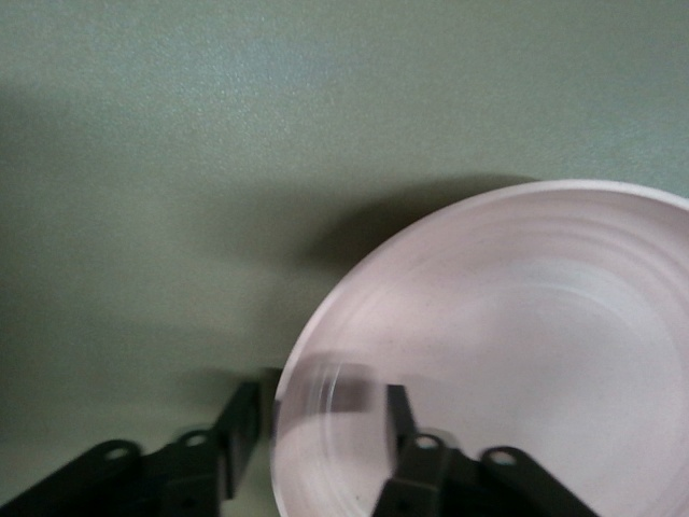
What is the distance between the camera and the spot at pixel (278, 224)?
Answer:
Around 15.4 centimeters.
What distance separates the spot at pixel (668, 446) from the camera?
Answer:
Looks like 17.8 centimeters.
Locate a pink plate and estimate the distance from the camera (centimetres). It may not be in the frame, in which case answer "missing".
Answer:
(517, 355), 16.7 centimeters
